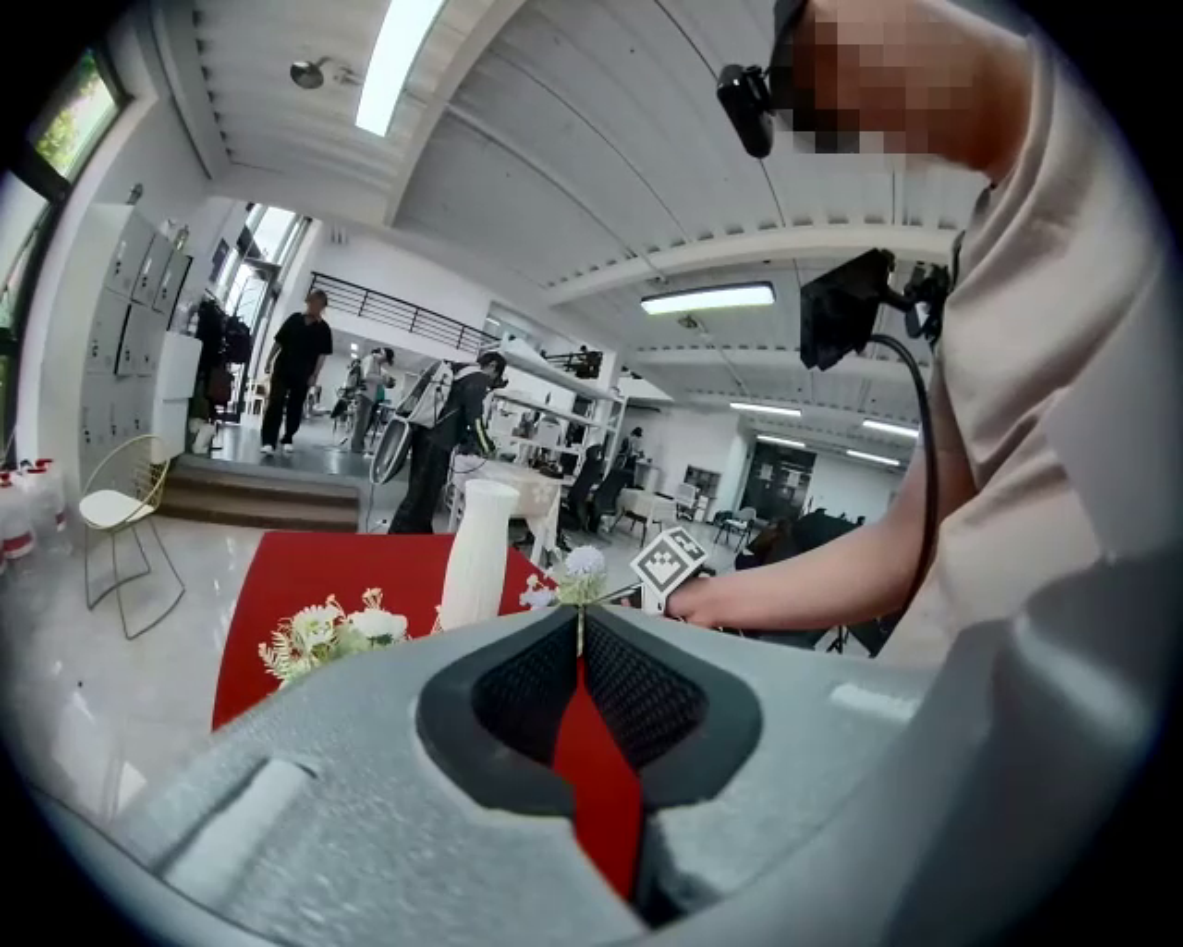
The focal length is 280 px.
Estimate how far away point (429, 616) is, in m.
0.40
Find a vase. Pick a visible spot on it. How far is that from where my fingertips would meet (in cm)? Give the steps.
Where the fingertips would meet: pixel (605, 598), depth ≈ 11.0 cm
Vase: pixel (474, 579), depth ≈ 36.9 cm
Forward = object depth - fingertip depth = 36.9 - 11.0 = 25.9 cm
Right of the fingertips ≈ -16.7 cm
Down from the fingertips ≈ 10.3 cm
Total distance = √(forward² + right² + down²) = √(25.9² + (-16.7)² + 10.3²) = 32.5 cm
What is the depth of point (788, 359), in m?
2.87
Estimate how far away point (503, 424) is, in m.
2.75
